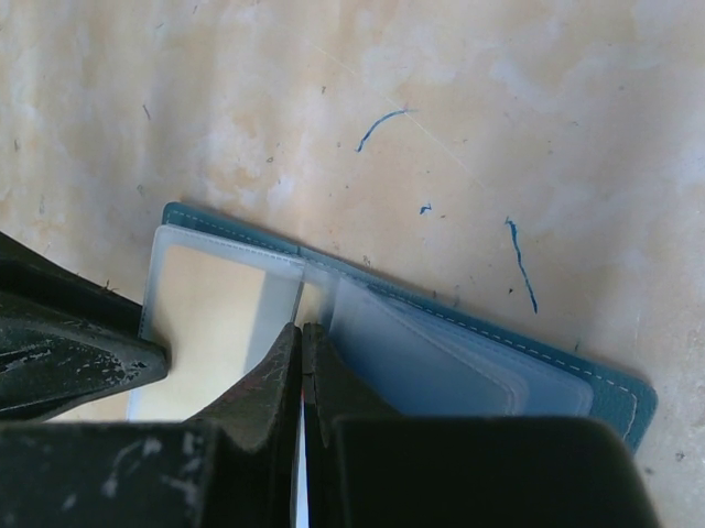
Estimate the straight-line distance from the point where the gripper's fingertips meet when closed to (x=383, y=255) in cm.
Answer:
3.4

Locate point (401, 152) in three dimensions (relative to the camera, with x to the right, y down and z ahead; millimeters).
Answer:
(14, -32, 136)

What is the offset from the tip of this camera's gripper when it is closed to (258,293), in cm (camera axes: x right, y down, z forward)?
(-1.6, -1.2, 0.7)

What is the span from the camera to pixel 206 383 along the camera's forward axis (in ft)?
0.53

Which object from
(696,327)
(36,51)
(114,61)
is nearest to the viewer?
(696,327)

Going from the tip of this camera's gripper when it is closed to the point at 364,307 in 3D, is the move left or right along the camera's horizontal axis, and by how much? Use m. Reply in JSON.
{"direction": "right", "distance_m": 0.018}

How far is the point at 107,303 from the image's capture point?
0.15 meters

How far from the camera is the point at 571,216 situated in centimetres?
11.7

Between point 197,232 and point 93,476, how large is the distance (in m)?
0.14

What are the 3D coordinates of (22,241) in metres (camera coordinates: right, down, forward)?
(-0.176, -0.012, 0.240)

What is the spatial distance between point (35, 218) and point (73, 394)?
0.428 ft

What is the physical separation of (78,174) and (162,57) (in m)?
0.07

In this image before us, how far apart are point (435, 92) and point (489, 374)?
76 millimetres

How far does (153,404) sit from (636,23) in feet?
0.61

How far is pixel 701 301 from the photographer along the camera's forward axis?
0.11m

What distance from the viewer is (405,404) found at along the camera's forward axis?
140 mm

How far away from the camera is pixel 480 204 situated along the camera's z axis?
0.416ft

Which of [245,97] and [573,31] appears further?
[245,97]

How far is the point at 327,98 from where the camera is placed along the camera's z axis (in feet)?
0.48

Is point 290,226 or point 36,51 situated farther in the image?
point 36,51

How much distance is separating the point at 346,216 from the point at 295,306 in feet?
0.11

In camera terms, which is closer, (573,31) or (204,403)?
(573,31)

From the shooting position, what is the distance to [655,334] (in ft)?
0.36

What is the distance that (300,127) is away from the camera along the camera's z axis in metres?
0.15

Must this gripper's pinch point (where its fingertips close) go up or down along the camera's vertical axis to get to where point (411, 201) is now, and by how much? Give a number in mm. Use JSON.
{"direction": "up", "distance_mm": 39}

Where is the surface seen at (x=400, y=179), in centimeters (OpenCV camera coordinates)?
(1.3, -2.4, 13.7)

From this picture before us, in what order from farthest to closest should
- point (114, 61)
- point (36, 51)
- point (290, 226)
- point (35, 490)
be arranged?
point (36, 51)
point (114, 61)
point (290, 226)
point (35, 490)
